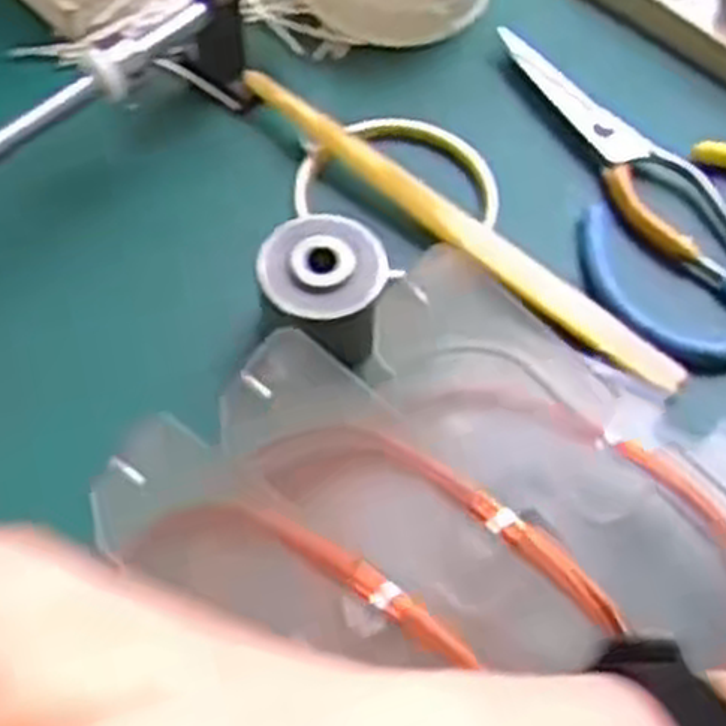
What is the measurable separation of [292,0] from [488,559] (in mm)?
320

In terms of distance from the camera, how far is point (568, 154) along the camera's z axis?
53.4cm

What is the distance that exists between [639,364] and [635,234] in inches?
2.79

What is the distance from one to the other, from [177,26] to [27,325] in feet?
0.455

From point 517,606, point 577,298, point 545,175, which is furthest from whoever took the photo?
point 545,175

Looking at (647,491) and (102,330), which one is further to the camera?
(102,330)

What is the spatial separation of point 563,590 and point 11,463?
246mm

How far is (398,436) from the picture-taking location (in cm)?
39.3

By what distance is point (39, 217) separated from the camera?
0.495m

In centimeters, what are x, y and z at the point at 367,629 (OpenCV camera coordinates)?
(0.1, 8.2, 35.8)

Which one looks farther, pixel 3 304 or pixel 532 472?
pixel 3 304

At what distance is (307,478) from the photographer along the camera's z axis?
395 millimetres

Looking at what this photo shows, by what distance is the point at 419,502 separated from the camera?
386mm

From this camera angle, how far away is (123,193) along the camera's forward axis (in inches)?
20.05

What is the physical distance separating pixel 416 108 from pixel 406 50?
3.2cm

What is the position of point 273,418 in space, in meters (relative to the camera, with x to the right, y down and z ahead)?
(-0.031, 0.019, 0.399)

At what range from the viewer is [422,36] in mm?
554

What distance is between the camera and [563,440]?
41.9 cm

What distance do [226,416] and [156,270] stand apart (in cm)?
13.5

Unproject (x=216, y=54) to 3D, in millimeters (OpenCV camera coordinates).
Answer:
(-66, -139, 537)

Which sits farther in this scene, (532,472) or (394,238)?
(394,238)

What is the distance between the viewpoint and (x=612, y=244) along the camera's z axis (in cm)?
50.6

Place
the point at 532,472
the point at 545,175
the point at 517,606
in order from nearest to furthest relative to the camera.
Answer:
1. the point at 517,606
2. the point at 532,472
3. the point at 545,175
